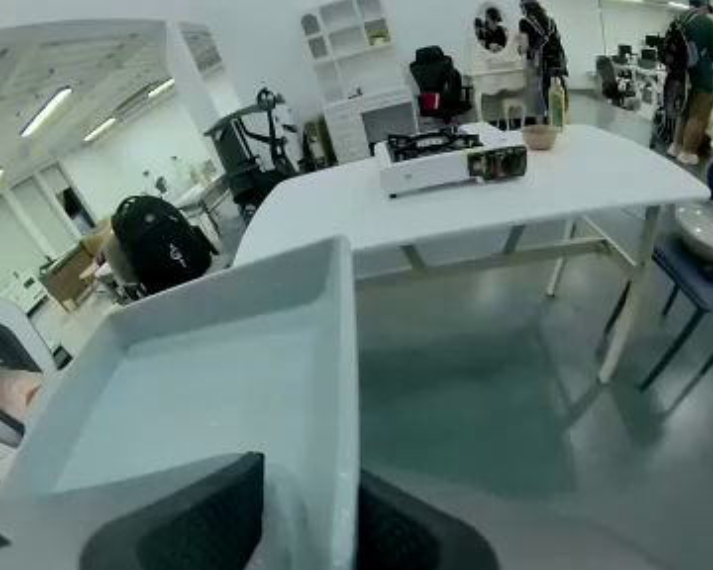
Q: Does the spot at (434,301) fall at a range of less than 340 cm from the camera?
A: yes
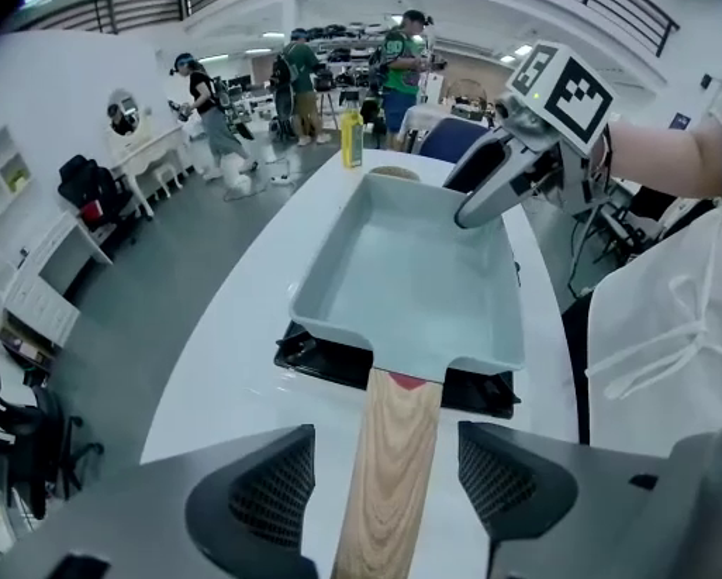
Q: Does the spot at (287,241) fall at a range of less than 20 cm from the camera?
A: no
